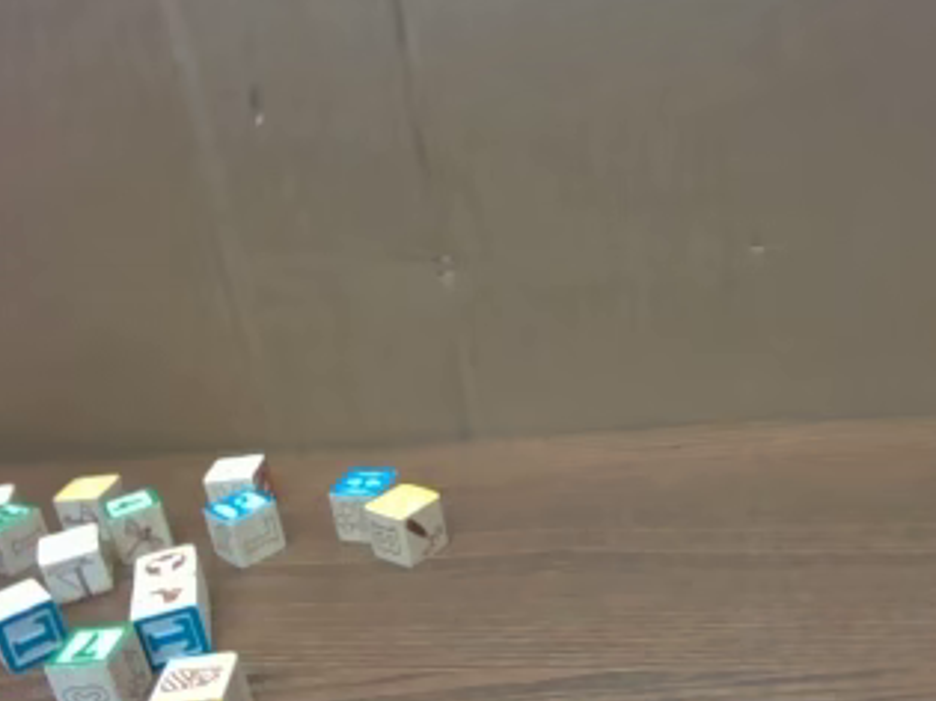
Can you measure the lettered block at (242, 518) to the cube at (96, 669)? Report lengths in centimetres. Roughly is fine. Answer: Approx. 13 cm.
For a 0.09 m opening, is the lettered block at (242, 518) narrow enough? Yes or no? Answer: Yes.
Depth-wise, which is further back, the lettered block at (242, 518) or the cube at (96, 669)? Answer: The lettered block.
